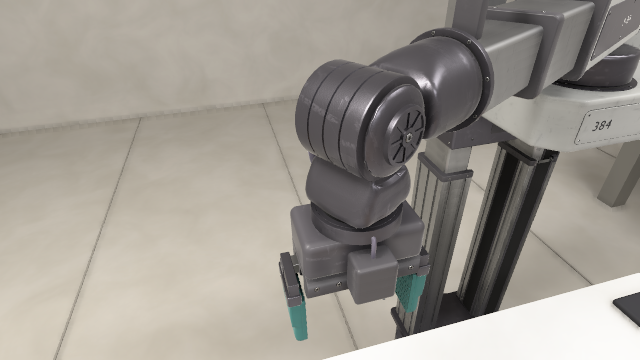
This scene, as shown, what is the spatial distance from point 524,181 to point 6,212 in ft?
9.14

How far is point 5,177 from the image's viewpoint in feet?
8.45

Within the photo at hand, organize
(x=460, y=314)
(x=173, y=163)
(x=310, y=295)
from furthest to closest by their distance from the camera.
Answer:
(x=173, y=163) → (x=460, y=314) → (x=310, y=295)

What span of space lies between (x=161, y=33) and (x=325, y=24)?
4.816ft

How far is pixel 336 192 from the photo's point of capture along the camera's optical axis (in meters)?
0.25

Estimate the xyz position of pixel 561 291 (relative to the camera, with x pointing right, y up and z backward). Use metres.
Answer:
(1.095, -0.506, -1.644)

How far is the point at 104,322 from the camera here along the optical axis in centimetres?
155.9

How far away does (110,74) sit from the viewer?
318.1cm

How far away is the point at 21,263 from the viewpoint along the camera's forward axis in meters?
1.86

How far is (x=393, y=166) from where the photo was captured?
22.5 cm

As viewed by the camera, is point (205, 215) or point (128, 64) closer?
point (205, 215)

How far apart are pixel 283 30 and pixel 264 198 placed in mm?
1850

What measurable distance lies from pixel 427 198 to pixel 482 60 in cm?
69.2

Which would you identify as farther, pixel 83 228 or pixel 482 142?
pixel 83 228

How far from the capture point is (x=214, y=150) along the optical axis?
9.345ft

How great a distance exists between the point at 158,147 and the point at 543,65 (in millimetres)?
2982

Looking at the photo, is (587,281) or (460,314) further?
(587,281)

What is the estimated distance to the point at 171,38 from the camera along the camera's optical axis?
3.16 meters

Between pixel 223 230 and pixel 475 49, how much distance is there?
193.8 centimetres

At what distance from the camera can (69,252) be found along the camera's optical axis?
1.92 metres

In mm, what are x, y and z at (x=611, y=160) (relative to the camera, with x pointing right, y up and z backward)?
(2085, 139, -2592)

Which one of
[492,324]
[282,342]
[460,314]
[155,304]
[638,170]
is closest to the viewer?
[492,324]

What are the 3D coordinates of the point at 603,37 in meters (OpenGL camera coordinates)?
(0.343, 0.172, -0.438)
